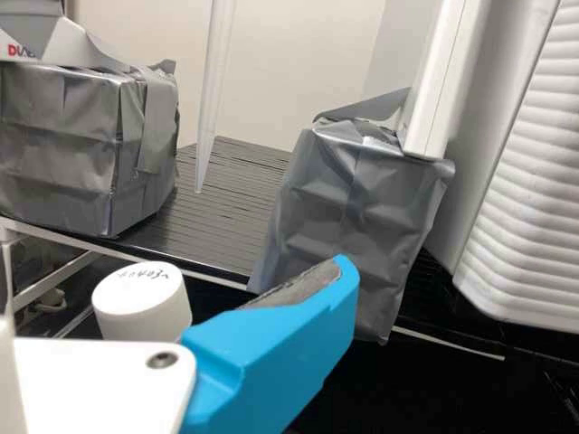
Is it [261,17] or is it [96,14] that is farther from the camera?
[96,14]

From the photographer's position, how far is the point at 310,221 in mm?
229

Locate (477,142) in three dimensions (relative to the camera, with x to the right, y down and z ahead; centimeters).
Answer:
(11.2, -4.5, 23.8)

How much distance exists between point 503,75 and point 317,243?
0.140 m

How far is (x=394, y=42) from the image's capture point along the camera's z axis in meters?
0.394

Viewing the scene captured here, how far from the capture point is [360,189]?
0.217 metres

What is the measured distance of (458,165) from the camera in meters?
0.256

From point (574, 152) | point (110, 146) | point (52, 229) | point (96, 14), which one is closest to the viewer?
point (574, 152)

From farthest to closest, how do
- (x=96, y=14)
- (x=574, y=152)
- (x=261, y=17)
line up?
(x=96, y=14) → (x=261, y=17) → (x=574, y=152)

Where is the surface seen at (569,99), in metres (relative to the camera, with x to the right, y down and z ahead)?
(0.124, -0.052, 0.177)

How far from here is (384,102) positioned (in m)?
0.268

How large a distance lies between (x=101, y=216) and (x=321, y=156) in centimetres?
16.3

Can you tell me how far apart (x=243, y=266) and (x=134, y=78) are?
0.504ft

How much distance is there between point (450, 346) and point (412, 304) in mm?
36

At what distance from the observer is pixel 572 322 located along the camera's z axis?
205mm

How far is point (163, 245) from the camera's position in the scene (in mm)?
299

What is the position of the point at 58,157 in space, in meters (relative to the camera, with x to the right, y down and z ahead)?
(-0.155, -0.041, 0.269)

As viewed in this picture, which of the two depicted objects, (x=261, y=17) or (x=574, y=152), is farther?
(x=261, y=17)

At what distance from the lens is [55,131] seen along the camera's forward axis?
265 mm

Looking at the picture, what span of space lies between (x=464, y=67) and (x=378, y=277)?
11.9 cm

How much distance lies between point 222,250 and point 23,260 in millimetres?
179

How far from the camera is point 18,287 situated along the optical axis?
351 millimetres
